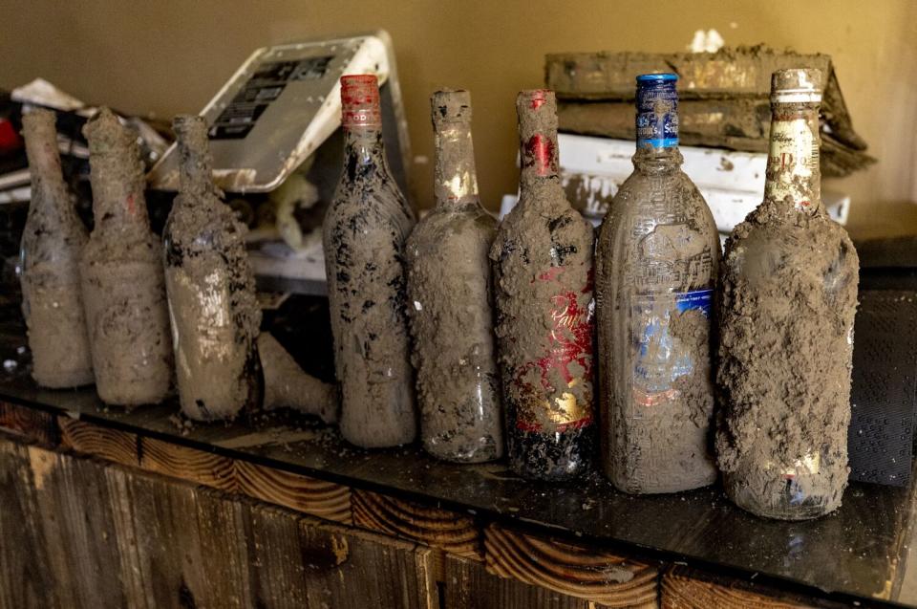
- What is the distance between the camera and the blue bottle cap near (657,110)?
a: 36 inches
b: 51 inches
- a
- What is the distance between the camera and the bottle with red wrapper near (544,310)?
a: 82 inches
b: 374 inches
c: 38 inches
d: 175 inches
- c
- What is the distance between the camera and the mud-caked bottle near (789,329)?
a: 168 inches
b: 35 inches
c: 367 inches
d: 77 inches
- b
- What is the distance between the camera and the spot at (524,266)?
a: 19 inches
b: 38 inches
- b
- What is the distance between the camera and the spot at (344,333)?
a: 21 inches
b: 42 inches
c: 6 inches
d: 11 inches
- b
